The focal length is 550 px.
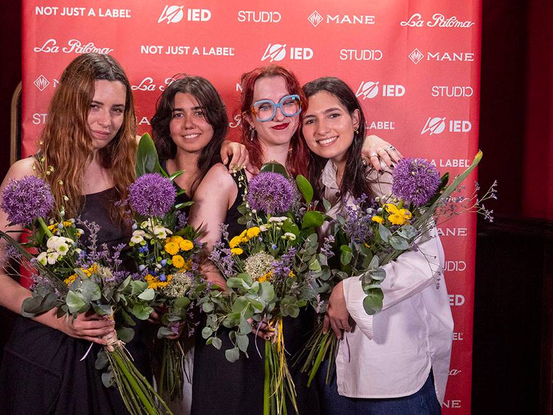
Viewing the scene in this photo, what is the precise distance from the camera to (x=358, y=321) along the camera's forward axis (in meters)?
1.65

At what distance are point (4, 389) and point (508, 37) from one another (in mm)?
3074

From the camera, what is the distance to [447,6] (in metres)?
2.38

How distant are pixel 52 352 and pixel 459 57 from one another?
196 cm

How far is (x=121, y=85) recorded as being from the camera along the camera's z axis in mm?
2005

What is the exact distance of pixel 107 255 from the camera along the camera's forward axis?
1.61 meters

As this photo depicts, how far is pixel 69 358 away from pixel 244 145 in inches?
41.0

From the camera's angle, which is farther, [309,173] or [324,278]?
[309,173]

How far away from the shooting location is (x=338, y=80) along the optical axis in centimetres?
227

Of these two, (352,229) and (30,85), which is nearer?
(352,229)

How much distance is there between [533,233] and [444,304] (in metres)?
1.27

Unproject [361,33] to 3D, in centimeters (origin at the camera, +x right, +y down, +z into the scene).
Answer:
(36, -75, 238)

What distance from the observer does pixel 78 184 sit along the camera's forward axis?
6.17 ft

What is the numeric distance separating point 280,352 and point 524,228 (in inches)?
76.2

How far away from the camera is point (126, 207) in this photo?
192cm

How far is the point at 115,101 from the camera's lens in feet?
6.54

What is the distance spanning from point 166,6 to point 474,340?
249 centimetres

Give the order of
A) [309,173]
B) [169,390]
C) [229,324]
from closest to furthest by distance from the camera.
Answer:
1. [229,324]
2. [169,390]
3. [309,173]

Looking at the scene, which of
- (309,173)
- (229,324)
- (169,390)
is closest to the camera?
(229,324)

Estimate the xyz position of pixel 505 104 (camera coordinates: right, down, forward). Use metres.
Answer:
(1.34, -0.60, 3.23)

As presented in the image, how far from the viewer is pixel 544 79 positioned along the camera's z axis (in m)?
2.97

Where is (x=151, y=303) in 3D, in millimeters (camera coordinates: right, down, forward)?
(-369, 285, 1643)

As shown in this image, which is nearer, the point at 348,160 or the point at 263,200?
the point at 263,200
